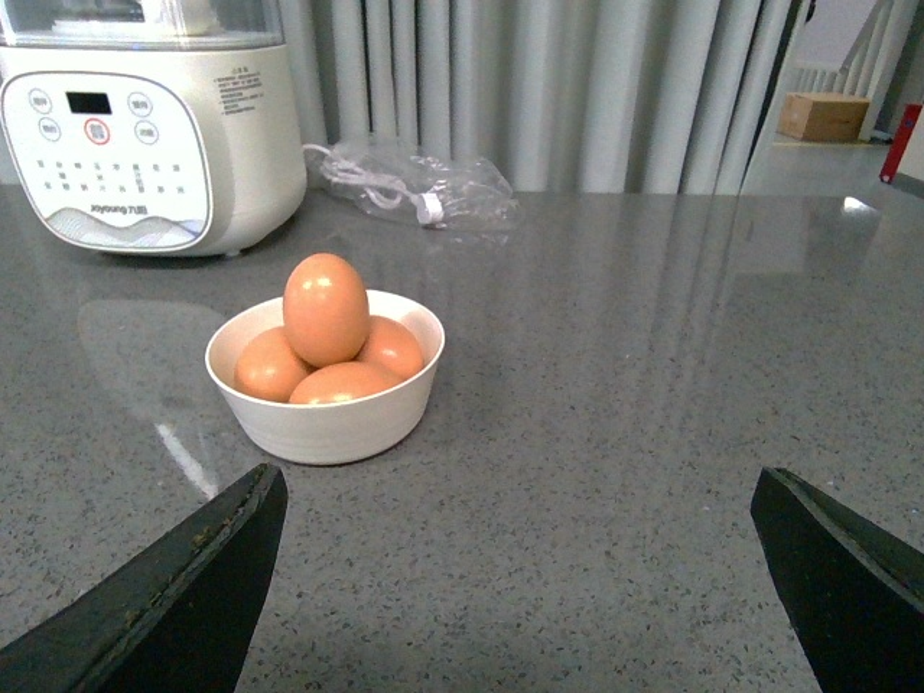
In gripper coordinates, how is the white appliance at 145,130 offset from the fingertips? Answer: Relative to the jaws and in their own frame, the white appliance at 145,130 is 24.0 centimeters to the left, 0.3 centimeters up and 36.3 centimeters forward.
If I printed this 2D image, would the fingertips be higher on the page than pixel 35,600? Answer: Yes.
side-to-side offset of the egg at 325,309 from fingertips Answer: Measured left/right from the fingertips, the egg at 325,309 sits 7.4 centimeters to the left.
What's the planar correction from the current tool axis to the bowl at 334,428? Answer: To center the bowl at 334,428 on the tool axis, the gripper moves 6.5 centimeters to the left and 8.7 centimeters down.
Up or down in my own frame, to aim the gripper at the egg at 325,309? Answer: In the gripper's frame, the vertical direction toward the egg at 325,309 is down.
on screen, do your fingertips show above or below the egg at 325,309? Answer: In the frame, the fingertips are below the egg at 325,309.
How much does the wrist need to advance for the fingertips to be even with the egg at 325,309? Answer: The fingertips would come level with the egg at 325,309 after a forward move of 17.0 centimeters.
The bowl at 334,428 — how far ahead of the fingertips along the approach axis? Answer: The axial distance from the jaws to the bowl at 334,428 is 12.8 centimeters.
